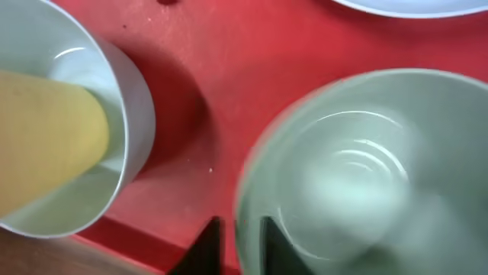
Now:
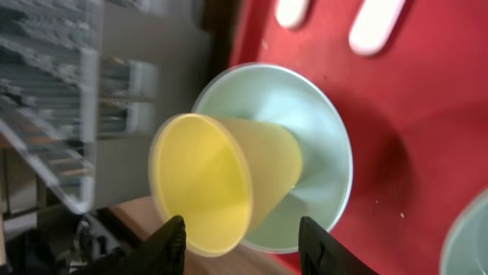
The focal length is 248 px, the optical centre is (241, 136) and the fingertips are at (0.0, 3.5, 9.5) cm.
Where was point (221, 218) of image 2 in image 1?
out of view
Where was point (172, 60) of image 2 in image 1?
out of view
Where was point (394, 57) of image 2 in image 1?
[193, 3]
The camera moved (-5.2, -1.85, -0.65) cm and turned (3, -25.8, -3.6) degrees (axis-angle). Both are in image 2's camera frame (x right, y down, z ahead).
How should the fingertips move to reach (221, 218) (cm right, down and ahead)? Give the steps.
Match in image 1: out of view, so can't triangulate
Estimated depth ≈ 15.3 cm
Right of the camera = (x - centre x) * depth / focal length = (221 - 241) * 15.3 / 248 = -1.2 cm
Down from the camera = (y - centre y) * depth / focal length = (218 - 136) * 15.3 / 248 = 5.1 cm
From the fingertips = (right, down, depth) - fingertips = (-1.2, 5.1, 15.3) - (0.0, 3.5, 9.5) = (-1.2, 1.6, 5.8) cm
Between the fingers? no
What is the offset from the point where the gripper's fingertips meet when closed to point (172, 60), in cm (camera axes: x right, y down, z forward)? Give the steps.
Match in image 1: out of view, so can't triangulate
Estimated depth ≈ 20.6 cm
Right of the camera = (x - centre x) * depth / focal length = (172 - 241) * 20.6 / 248 = -5.7 cm
Down from the camera = (y - centre y) * depth / focal length = (60 - 136) * 20.6 / 248 = -6.3 cm
From the fingertips = (right, down, depth) - fingertips = (-5.7, -6.3, 20.6) - (0.0, 3.5, 9.5) = (-5.7, -9.8, 11.1) cm
Between the fingers? no
